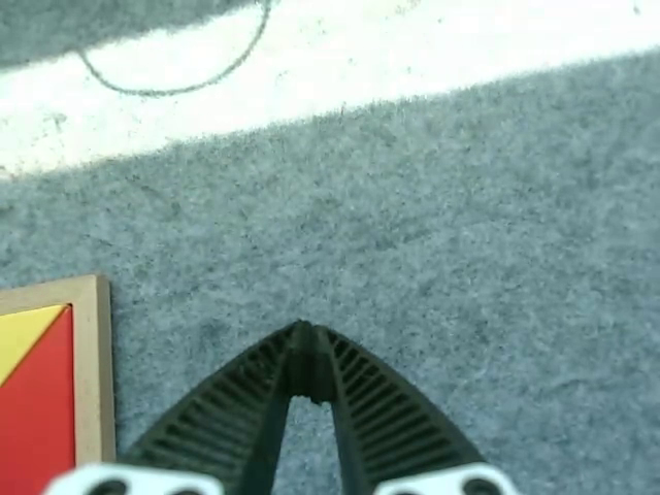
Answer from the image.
Looking at the point at (x=463, y=443) and the point at (x=594, y=423), what sits nearer the lens is the point at (x=463, y=443).
The distance of the point at (x=594, y=423) from the point at (x=405, y=218) is about 9.4 cm.
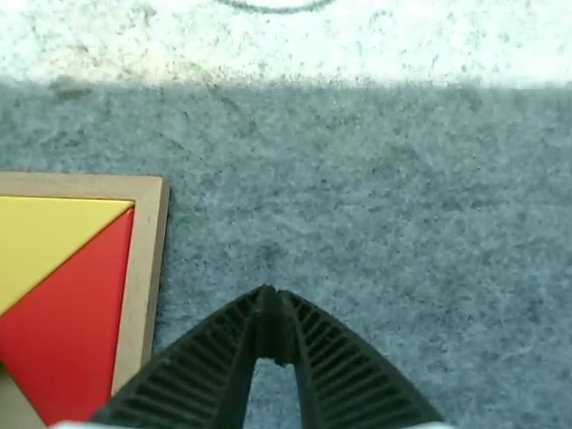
Looking at the point at (x=160, y=364) and the point at (x=451, y=314), what sits nearer the lens is the point at (x=160, y=364).
The distance of the point at (x=219, y=352) from the point at (x=417, y=258) is about 9.1 cm.
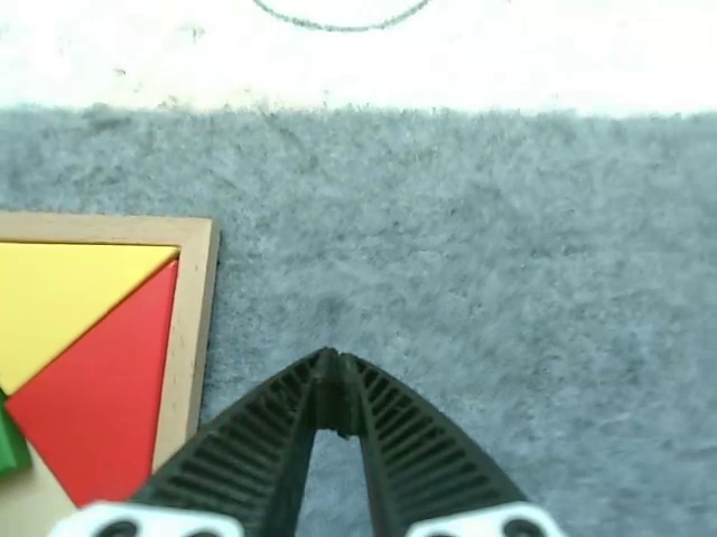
Looking at the point at (x=296, y=422) and the point at (x=64, y=431), what sits nearer the lens is the point at (x=296, y=422).
The distance of the point at (x=191, y=94) from the point at (x=495, y=226) is about 12.0 cm.
